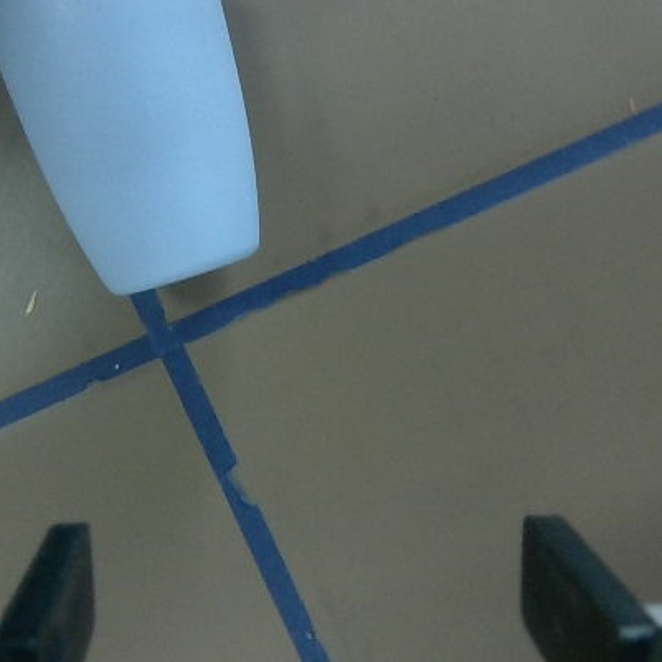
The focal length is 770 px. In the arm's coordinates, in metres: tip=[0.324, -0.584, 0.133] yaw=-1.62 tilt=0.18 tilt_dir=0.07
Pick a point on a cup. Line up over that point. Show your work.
Cup: at (101, 10)
Where the gripper would land: (289, 448)
Gap right in the image ≈ -0.053 m
Gap up in the image ≈ 0.136 m
Image right, in the arm's axes = (cos(yaw), sin(yaw)) = (cos(-1.62), sin(-1.62)) = (-0.049, -0.999)
Image up, in the arm's axes = (-sin(yaw), cos(yaw)) = (0.999, -0.049)
Move = gap right * image right + gap up * image up = -0.053 * (-0.049, -0.999) + 0.136 * (0.999, -0.049) = (0.138, 0.046) m
Target = tip + move = (0.324, -0.584) + (0.138, 0.046) = (0.462, -0.538) m
Length of the move = sqrt(0.138^2 + 0.046^2) = 0.145 m
Lined up to begin with (within 0.02 m)? 0.145 >= 0.02, so no
